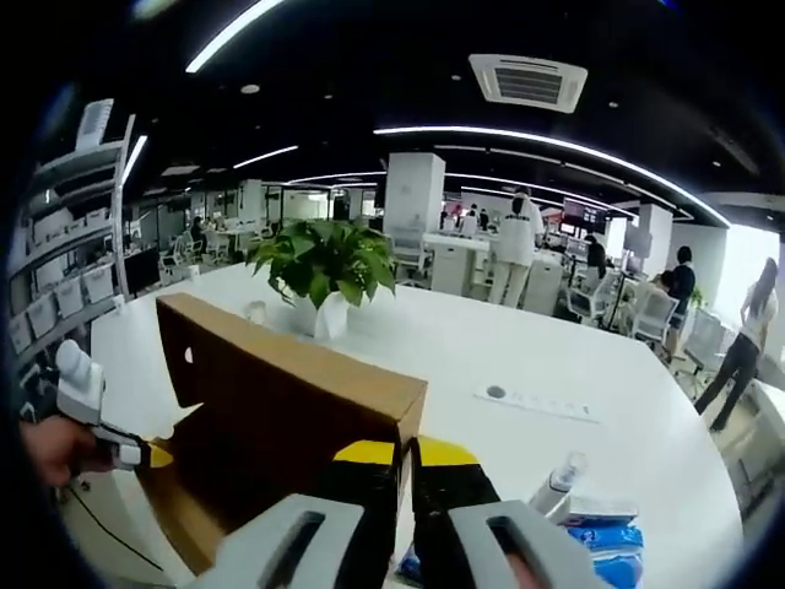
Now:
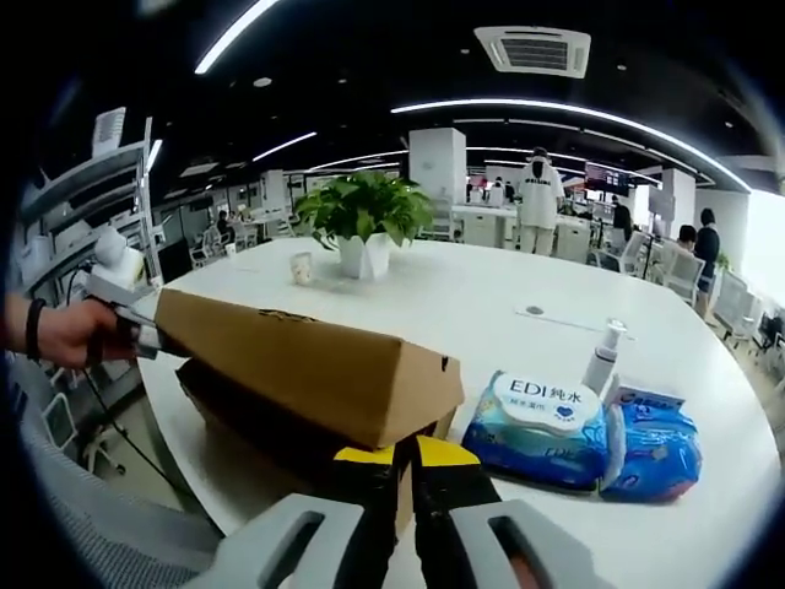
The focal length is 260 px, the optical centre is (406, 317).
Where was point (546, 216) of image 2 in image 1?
[523, 253]
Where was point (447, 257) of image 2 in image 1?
[410, 309]
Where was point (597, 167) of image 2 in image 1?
[576, 203]
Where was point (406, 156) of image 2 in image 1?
[384, 178]
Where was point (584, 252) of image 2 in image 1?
[555, 289]
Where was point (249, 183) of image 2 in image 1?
[227, 190]
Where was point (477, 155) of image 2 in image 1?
[455, 181]
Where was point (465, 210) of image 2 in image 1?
[437, 241]
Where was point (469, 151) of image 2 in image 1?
[447, 177]
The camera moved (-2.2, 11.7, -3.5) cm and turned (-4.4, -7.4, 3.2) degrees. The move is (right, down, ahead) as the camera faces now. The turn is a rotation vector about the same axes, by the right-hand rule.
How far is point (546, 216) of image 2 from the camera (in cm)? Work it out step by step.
In image 1: (523, 253)
Lens distortion: too large to triangulate
Depth ≈ 224.1 cm
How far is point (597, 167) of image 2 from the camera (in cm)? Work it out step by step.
In image 1: (576, 203)
Lens distortion: too large to triangulate
Depth ≈ 211.4 cm
